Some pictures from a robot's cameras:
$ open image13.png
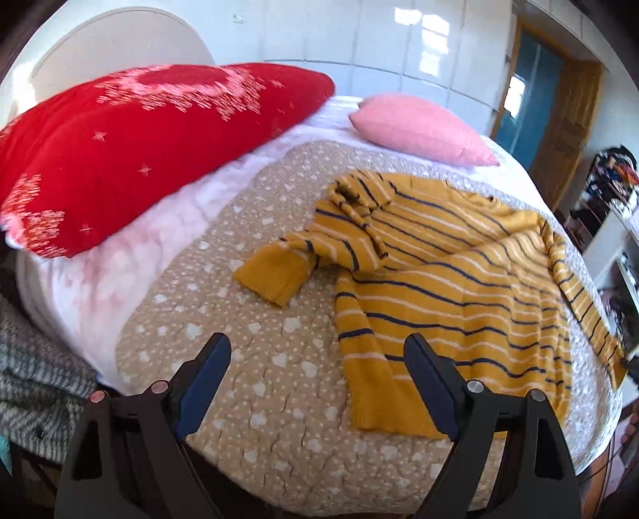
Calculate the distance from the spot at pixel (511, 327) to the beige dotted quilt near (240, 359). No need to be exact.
The spot at pixel (511, 327) and the beige dotted quilt near (240, 359) are 30 centimetres apart.
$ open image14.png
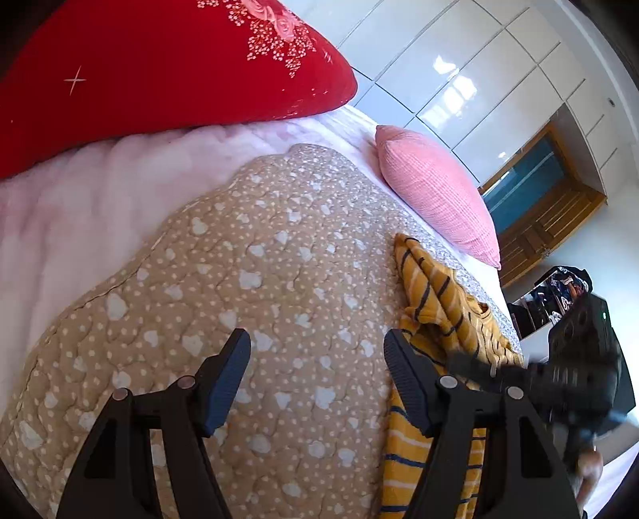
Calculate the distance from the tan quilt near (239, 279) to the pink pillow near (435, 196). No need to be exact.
The tan quilt near (239, 279) and the pink pillow near (435, 196) sit about 44 centimetres from each other.
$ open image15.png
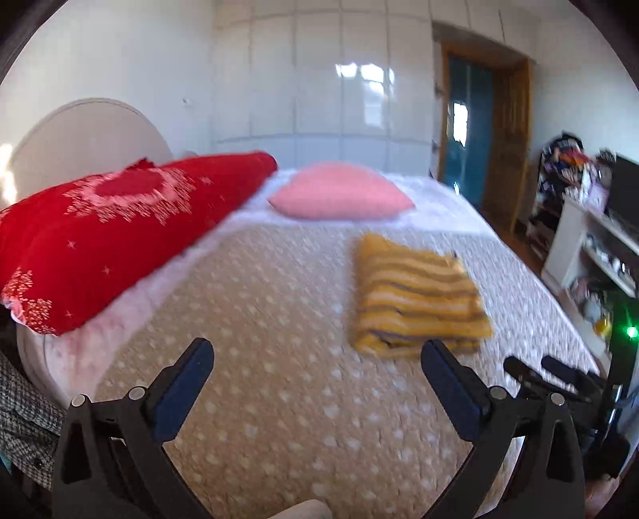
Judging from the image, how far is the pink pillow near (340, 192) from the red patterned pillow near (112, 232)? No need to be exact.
Going straight from the pink pillow near (340, 192) to the red patterned pillow near (112, 232) covers 57 centimetres.
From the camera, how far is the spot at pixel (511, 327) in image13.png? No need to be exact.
The distance from the camera to the spot at pixel (511, 327) in image13.png is 22 centimetres.
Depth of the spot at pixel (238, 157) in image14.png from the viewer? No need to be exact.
The spot at pixel (238, 157) in image14.png is at a depth of 25 centimetres.
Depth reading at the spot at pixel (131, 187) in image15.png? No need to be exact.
The distance between the lens and the spot at pixel (131, 187) in image15.png is 44 centimetres.
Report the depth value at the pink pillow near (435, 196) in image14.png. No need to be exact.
The scene depth at the pink pillow near (435, 196) in image14.png is 45 centimetres.
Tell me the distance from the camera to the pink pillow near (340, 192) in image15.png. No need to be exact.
The estimated depth of the pink pillow near (340, 192) in image15.png from the camera is 65 centimetres.
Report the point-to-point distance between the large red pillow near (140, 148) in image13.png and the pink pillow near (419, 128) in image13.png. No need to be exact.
The actual distance between the large red pillow near (140, 148) in image13.png and the pink pillow near (419, 128) in image13.png is close to 58 centimetres.
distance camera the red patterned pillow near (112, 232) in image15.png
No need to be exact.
The distance between the lens and the red patterned pillow near (112, 232) in image15.png is 36 centimetres.
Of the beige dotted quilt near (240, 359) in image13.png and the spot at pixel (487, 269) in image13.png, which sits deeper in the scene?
In terms of distance to the camera, between the beige dotted quilt near (240, 359) in image13.png and the spot at pixel (487, 269) in image13.png the larger belongs to the spot at pixel (487, 269) in image13.png.
